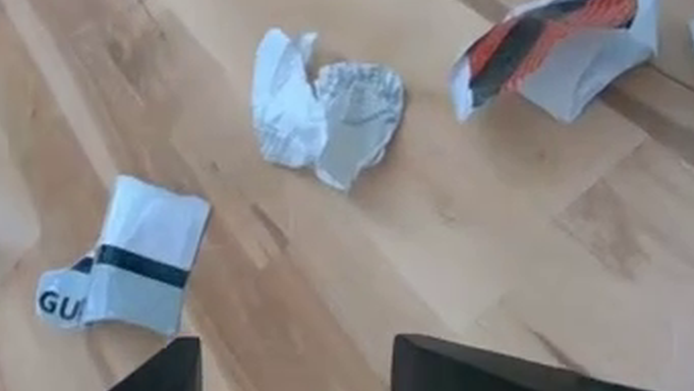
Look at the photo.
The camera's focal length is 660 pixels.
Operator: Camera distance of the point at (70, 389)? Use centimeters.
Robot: Somewhere near 29.9 centimeters.
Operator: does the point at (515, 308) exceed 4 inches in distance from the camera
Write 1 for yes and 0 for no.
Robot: 1
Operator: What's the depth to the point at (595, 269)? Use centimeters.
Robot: Depth: 22.6 centimeters.
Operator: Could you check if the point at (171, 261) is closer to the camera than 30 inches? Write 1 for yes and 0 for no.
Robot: 1
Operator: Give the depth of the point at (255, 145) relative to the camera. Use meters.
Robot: About 0.304 meters from the camera.
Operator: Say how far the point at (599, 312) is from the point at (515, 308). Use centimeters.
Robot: I get 2.5 centimeters.
